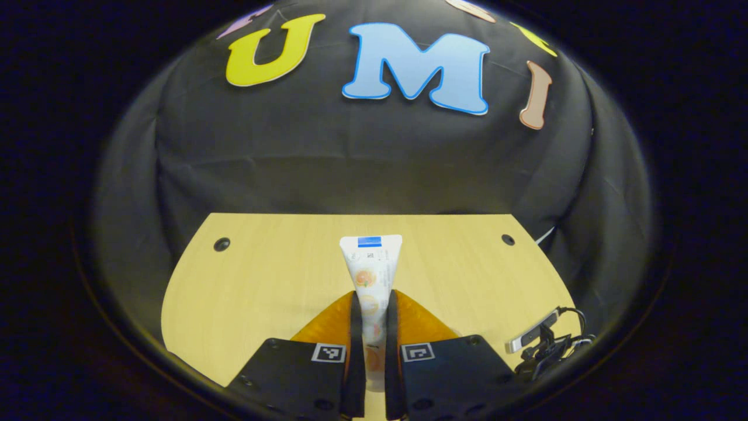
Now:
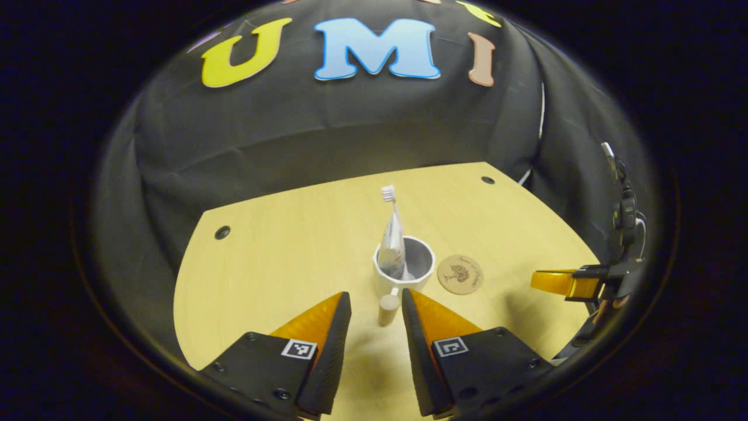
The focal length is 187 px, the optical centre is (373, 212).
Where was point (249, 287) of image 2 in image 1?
[233, 310]
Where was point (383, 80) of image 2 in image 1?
[420, 109]
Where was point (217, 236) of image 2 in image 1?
[216, 246]
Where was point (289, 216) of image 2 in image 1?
[287, 246]
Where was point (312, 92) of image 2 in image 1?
[336, 110]
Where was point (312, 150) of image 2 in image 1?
[328, 176]
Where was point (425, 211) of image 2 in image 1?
[428, 272]
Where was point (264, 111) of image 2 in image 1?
[282, 124]
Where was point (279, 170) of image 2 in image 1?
[290, 190]
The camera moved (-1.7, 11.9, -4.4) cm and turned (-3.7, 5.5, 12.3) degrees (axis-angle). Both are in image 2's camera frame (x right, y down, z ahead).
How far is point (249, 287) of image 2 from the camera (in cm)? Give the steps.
Match in image 1: (233, 310)
Lens distortion: too large to triangulate
Depth: about 31.5 cm
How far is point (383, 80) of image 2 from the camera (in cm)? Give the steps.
Match in image 1: (420, 109)
Lens distortion: too large to triangulate
Depth: about 47.6 cm
